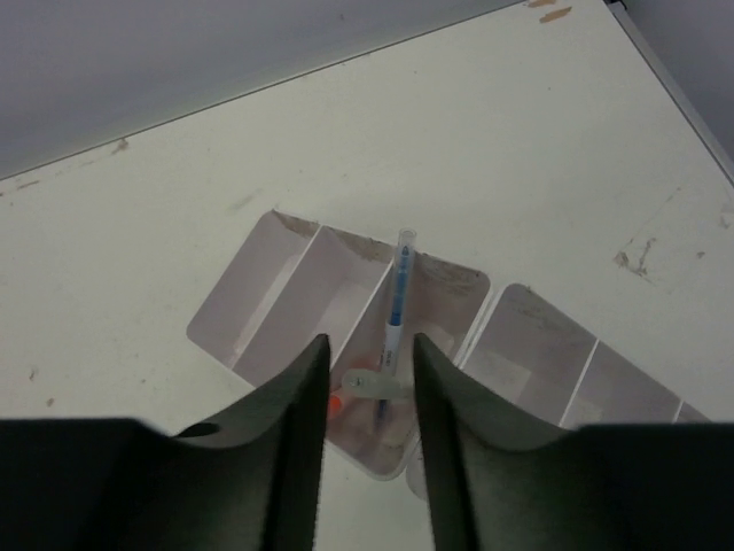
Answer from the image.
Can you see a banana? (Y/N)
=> N.
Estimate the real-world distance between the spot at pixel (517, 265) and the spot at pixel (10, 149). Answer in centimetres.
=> About 45.1 centimetres, straight-line.
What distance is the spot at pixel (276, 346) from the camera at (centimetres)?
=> It's about 25.8 centimetres away.
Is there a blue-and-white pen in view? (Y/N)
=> Y.
